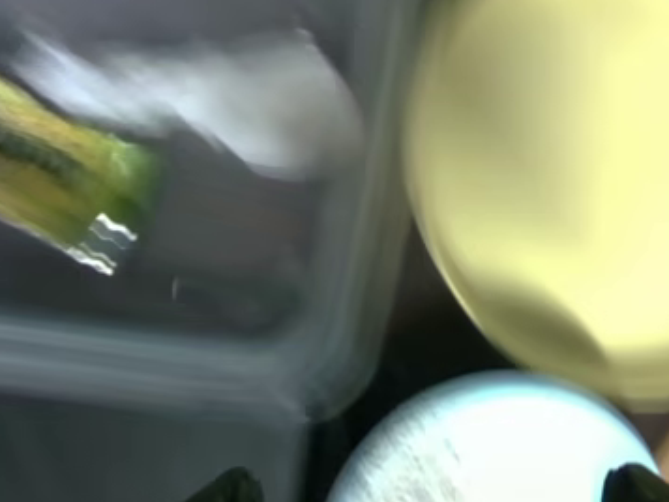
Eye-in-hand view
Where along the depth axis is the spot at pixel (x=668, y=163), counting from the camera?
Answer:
23.5 cm from the camera.
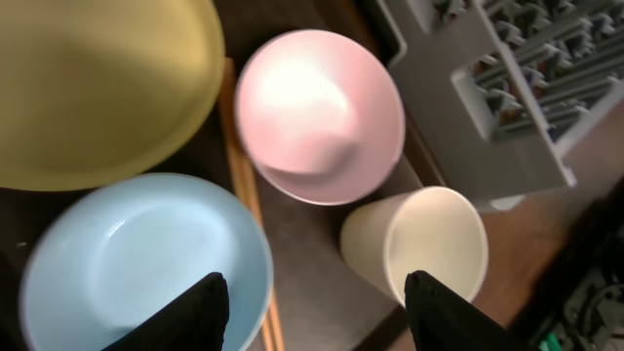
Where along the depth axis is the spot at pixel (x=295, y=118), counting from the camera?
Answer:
25.2 cm from the camera.
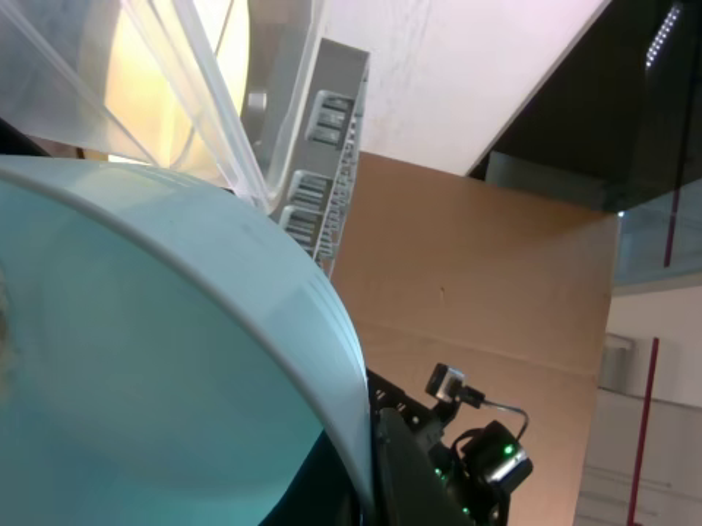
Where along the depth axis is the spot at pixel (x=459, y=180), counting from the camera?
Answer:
118.0 cm from the camera.
